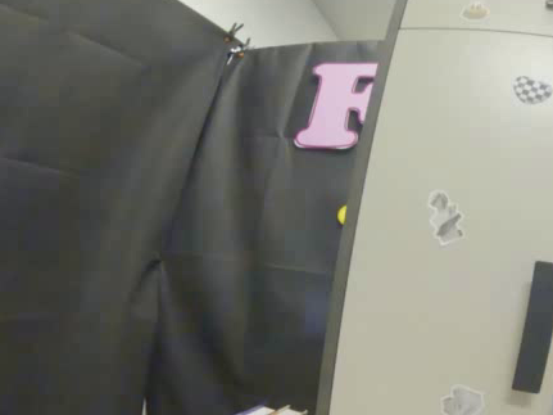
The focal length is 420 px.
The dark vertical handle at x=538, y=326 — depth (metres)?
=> Approx. 0.316 m
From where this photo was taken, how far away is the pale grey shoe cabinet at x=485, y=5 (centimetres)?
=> Approx. 47.8 cm
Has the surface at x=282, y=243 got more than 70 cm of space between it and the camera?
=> Yes
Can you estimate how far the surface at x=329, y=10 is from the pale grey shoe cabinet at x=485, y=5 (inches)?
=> Approx. 98.0 in
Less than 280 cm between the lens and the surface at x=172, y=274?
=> Yes
